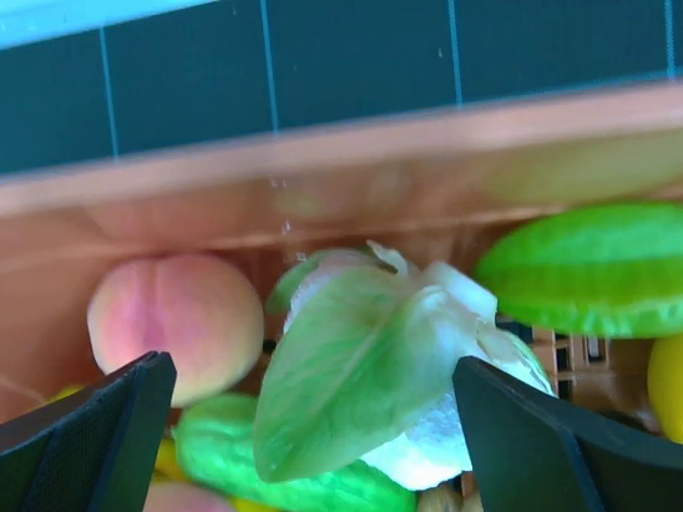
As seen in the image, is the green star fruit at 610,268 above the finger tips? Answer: Yes.
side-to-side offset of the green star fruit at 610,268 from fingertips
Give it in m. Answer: About 0.115 m to the right.
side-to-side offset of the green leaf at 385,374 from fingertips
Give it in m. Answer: About 0.022 m to the right.
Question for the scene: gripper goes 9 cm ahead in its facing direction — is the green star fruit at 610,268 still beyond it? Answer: no
